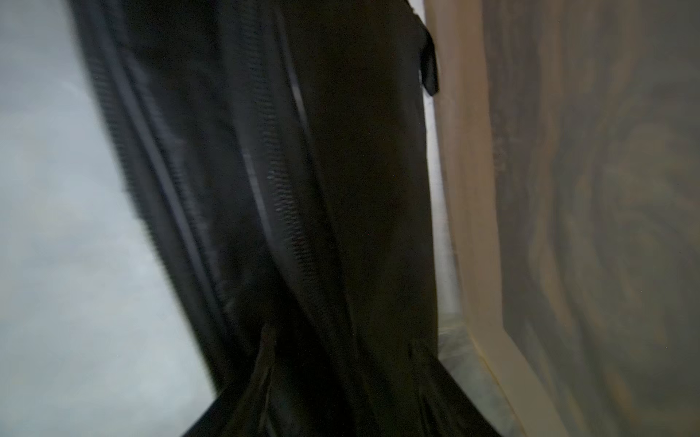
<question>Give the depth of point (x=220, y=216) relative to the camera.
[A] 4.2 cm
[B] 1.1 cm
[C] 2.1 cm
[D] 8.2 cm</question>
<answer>D</answer>
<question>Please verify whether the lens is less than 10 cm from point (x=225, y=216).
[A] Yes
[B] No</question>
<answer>A</answer>
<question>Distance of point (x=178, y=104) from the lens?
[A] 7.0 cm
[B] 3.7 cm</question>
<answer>A</answer>
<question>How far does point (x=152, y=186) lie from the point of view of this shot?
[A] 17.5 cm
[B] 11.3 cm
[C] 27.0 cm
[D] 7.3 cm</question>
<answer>D</answer>
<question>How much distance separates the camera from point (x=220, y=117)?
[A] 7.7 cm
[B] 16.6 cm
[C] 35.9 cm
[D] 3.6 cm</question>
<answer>A</answer>
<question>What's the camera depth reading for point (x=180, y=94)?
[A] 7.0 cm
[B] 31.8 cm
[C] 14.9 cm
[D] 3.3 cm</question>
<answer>A</answer>
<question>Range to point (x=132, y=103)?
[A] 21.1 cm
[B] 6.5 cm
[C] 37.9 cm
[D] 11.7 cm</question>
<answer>B</answer>
